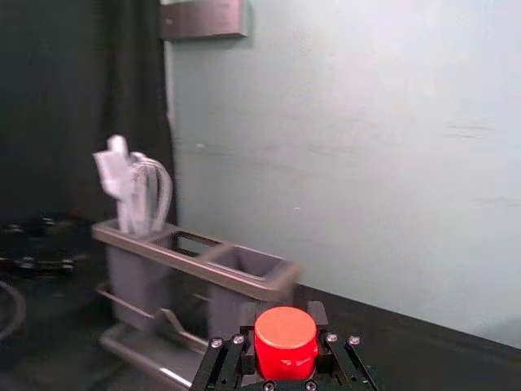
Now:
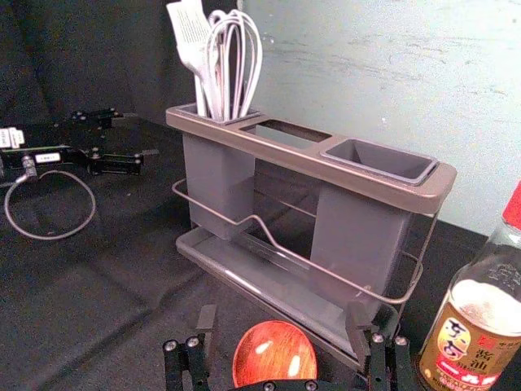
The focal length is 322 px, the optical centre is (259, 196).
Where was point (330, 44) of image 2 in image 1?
[249, 149]
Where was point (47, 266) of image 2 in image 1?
out of view
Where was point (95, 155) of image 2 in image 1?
[27, 265]
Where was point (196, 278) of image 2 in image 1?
[118, 369]
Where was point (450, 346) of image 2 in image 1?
out of view
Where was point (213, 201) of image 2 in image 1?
[134, 298]
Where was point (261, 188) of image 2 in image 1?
[188, 278]
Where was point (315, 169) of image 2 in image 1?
[202, 273]
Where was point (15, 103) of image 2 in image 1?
out of view
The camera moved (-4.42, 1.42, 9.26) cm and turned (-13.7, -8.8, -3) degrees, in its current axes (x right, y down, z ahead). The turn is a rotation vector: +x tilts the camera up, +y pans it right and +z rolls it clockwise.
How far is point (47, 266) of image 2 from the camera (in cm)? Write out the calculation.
In image 1: out of view, so can't triangulate
Depth by eye ≈ 34.2 cm
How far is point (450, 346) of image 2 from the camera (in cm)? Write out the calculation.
In image 1: out of view, so can't triangulate
Depth by eye ≈ 20.7 cm
